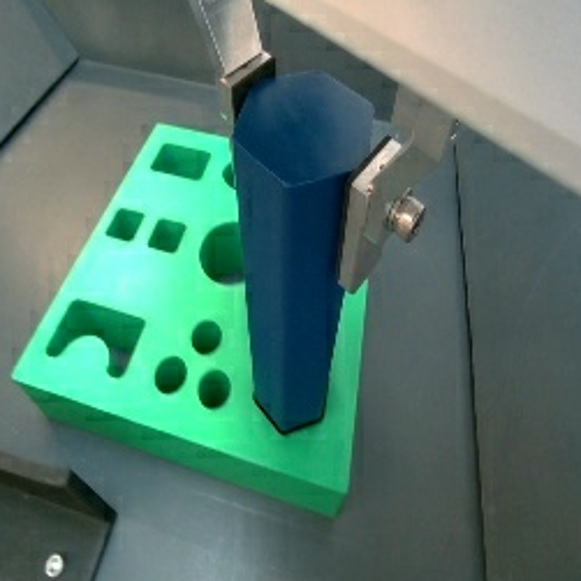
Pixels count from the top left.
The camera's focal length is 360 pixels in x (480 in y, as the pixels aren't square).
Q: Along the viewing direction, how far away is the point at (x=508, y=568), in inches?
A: 9.1 inches
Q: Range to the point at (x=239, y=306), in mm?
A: 276 millimeters
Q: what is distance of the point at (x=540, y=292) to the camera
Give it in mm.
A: 289 millimeters
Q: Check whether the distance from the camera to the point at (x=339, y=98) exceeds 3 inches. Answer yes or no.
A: yes
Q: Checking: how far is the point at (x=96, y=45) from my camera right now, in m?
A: 0.507 meters
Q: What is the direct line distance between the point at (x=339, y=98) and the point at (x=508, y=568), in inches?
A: 9.6 inches
